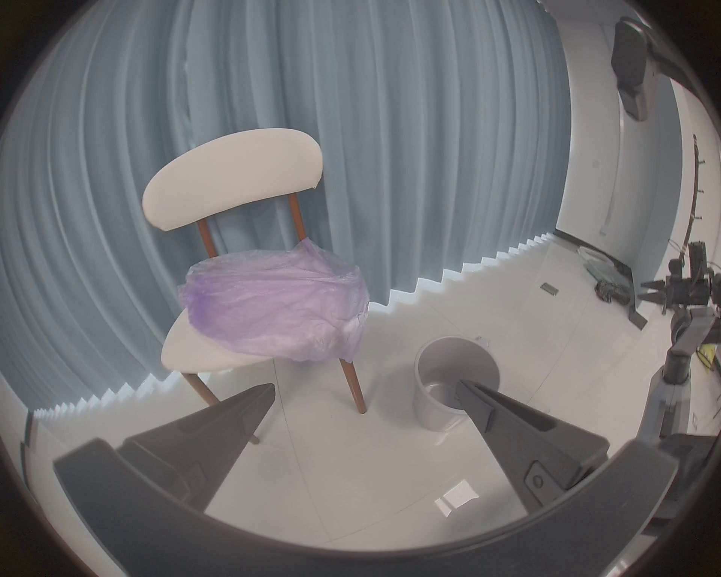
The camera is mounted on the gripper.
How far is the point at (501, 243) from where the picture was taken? 1258 mm.
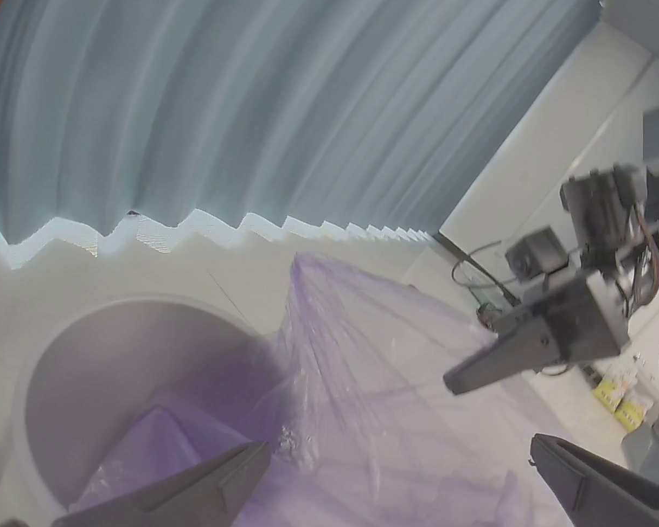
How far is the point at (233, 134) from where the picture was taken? 745 mm.
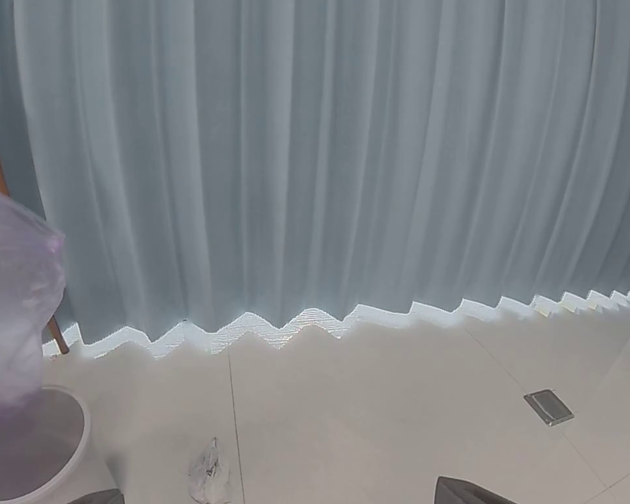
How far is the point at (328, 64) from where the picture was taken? 793 mm.
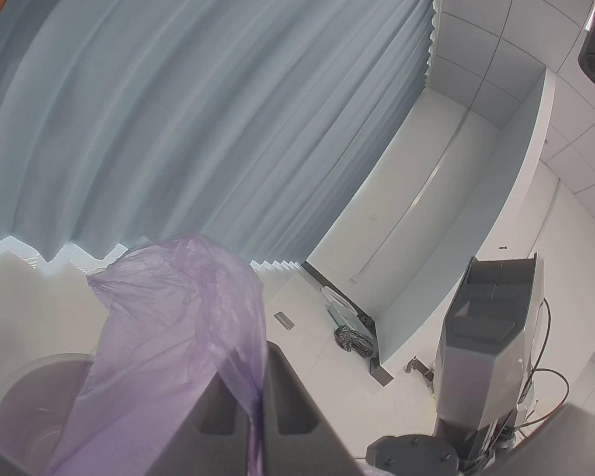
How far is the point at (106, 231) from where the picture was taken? 524 mm.
